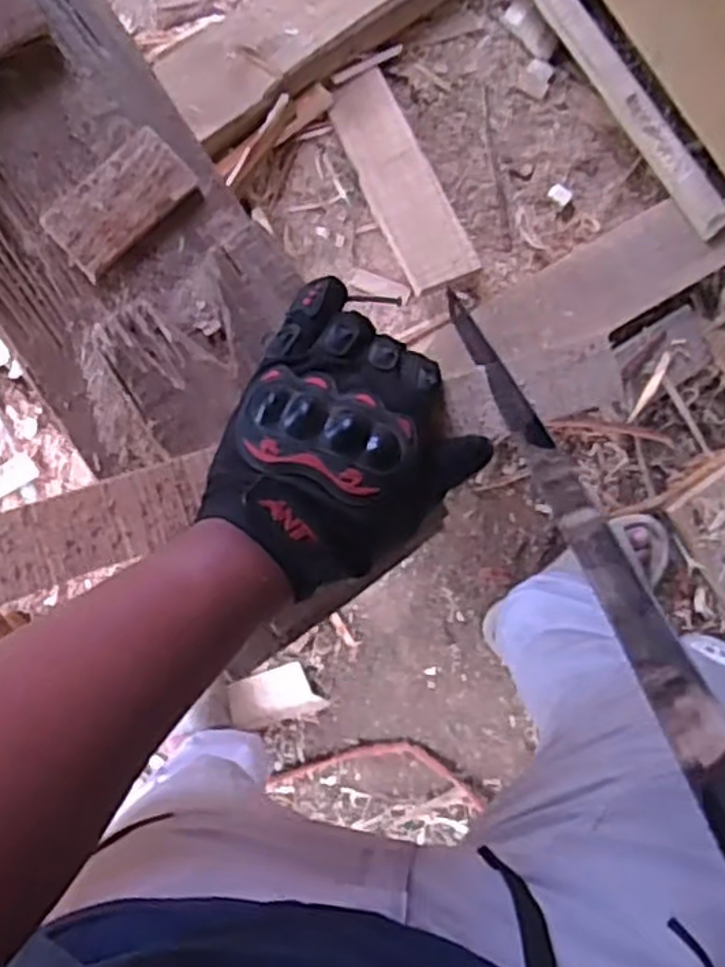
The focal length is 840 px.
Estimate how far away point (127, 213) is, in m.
0.463
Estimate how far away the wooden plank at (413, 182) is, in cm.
114.3
